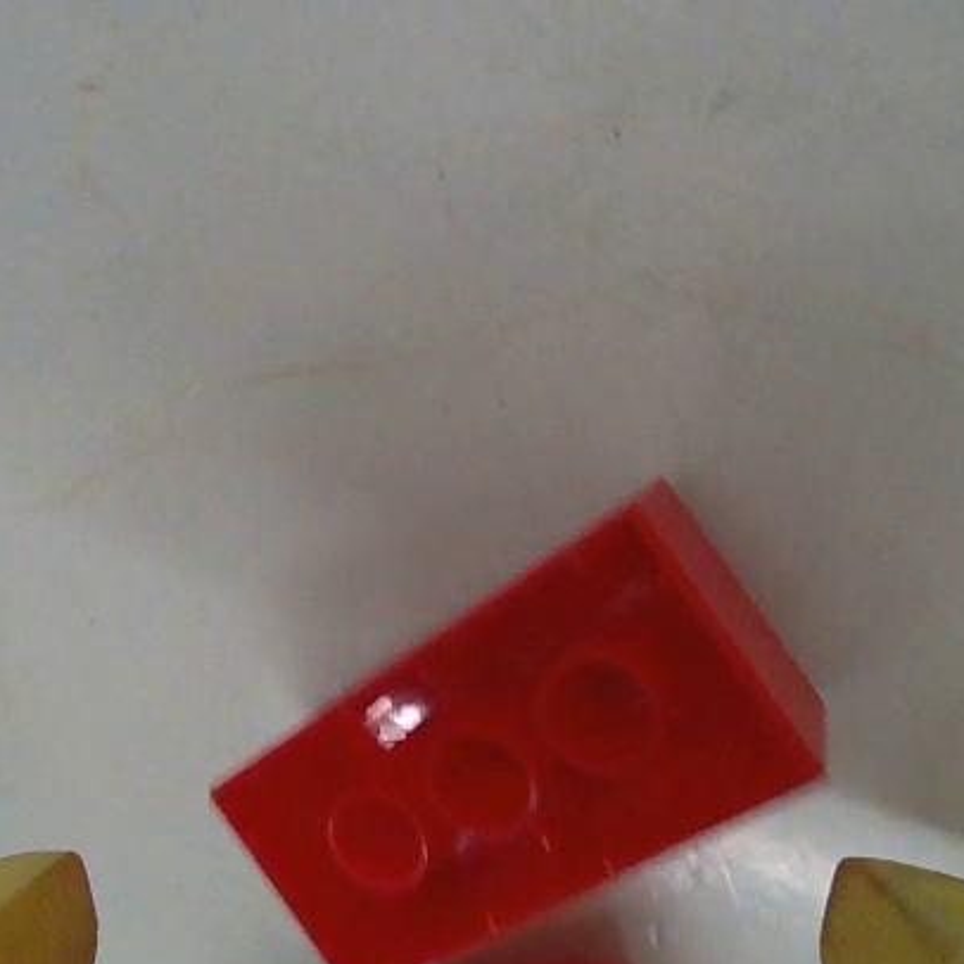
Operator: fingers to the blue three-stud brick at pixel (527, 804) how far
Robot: I can't see the blue three-stud brick here.
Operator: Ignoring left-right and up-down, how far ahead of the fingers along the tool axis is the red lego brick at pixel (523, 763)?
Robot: Approximately 10 mm.
